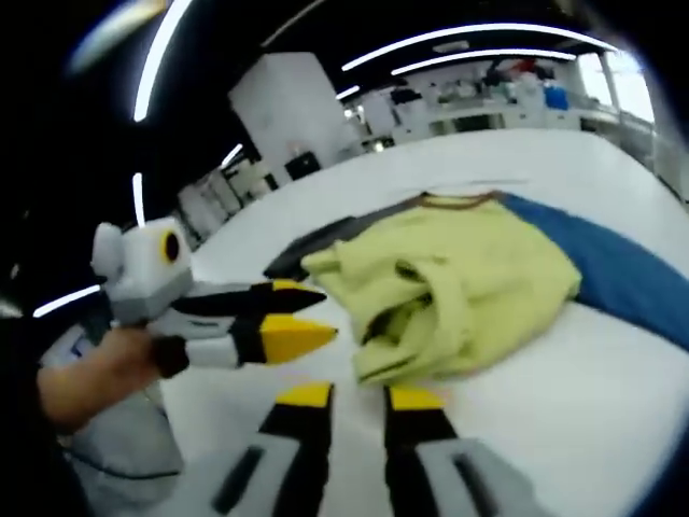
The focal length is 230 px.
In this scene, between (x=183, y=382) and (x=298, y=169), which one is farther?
(x=298, y=169)

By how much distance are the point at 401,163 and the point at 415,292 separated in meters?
0.602

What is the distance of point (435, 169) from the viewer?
46.3 centimetres

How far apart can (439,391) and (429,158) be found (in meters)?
0.615

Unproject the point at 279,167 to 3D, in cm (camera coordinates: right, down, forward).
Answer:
(-106.2, -160.1, 282.4)

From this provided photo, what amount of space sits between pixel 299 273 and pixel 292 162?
2.628m

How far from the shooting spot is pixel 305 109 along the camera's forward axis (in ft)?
7.253

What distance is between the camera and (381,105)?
71.58 inches

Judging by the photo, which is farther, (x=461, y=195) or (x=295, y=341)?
(x=461, y=195)

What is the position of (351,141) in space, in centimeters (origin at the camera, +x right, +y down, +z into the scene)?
(-2.6, -163.0, 231.8)

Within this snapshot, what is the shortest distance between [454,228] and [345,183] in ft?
1.716

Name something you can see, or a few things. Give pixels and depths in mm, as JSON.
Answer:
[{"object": "bunched hem", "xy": [415, 318], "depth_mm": 153}]

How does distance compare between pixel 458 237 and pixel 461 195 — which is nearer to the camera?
pixel 458 237

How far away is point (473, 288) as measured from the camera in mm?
175

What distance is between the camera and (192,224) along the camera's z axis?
4465 millimetres

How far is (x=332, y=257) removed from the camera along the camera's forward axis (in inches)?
11.17

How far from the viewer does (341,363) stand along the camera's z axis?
0.606ft

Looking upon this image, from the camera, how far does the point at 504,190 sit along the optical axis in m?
0.280
